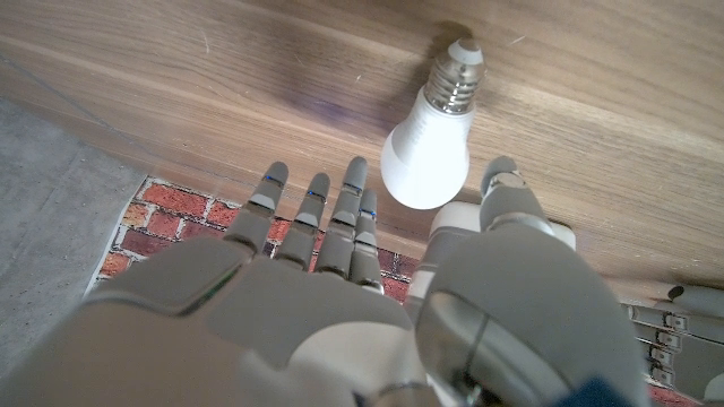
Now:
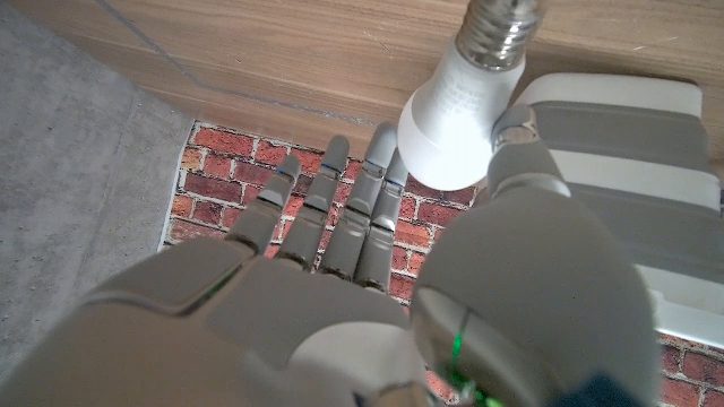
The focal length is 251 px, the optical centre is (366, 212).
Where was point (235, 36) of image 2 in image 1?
[179, 129]
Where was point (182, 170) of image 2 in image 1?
[123, 226]
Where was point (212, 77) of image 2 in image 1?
[160, 150]
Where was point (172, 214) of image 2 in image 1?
[101, 273]
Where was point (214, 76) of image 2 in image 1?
[163, 150]
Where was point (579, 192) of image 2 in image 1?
hidden
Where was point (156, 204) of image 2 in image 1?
[82, 263]
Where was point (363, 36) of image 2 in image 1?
[296, 151]
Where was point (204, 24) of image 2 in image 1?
[147, 116]
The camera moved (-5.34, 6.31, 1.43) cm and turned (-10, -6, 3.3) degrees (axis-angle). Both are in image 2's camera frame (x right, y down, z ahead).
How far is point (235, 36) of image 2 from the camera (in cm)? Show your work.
Same point in image 1: (179, 129)
Lens distortion: small, but non-square pixels can throw off triangulation
Depth ~ 32.9 cm
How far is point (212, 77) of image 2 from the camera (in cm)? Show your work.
Same point in image 1: (160, 150)
Lens distortion: small, but non-square pixels can throw off triangulation
Depth ~ 46.2 cm
